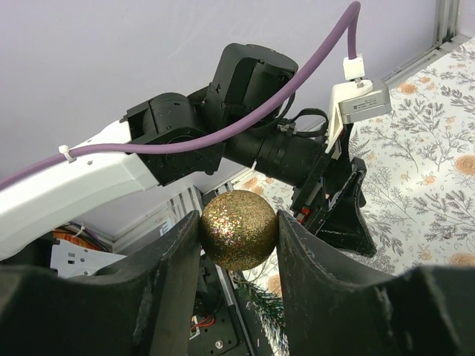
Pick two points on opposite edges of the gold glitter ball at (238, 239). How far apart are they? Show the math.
True size ≈ 3.5 cm
Opposite edges: (238, 190), (238, 270)
Size in the image = 270 − 190 = 80 px
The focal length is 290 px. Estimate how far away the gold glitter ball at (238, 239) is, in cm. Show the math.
Distance = focal length × true size / size in the image = 290 × 3.5 / 80 = 12.7 cm
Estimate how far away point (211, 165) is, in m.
0.285
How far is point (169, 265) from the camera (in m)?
0.079
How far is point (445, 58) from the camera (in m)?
0.638
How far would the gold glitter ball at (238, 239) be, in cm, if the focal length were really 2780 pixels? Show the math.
Distance = focal length × true size / size in the image = 2780 × 3.5 / 80 = 121.6 cm
